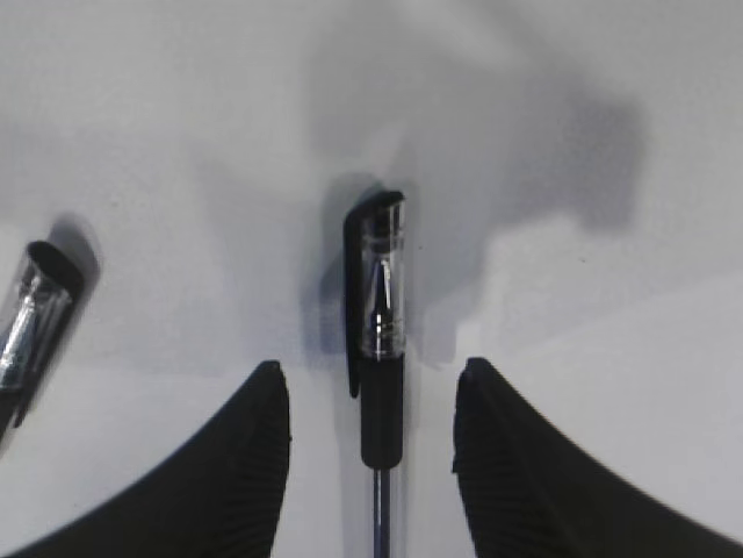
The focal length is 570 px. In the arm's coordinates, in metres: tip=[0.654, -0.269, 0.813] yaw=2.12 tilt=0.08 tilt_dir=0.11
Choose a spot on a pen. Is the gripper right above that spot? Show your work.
Pen: at (380, 337)
Where the gripper would land: (368, 352)
Error right in the image ≈ 0.003 m
Error up in the image ≈ 0.004 m
Image right, in the arm's axes = (cos(yaw), sin(yaw)) = (cos(2.12), sin(2.12)) = (-0.522, 0.853)
Image up, in the arm's axes = (-sin(yaw), cos(yaw)) = (-0.853, -0.522)
Move = error right · image right + error up · image up = 0.003 · (-0.522, 0.853) + 0.004 · (-0.853, -0.522) = (-0.005, 0.000) m
New position = tip + move = (0.654, -0.269) + (-0.005, 0.000) = (0.649, -0.269) m
Length of the move = √((-0.005)² + 0.000²) = 0.005 m
Lined up (within 0.02 m)? 0.005 < 0.02, so yes
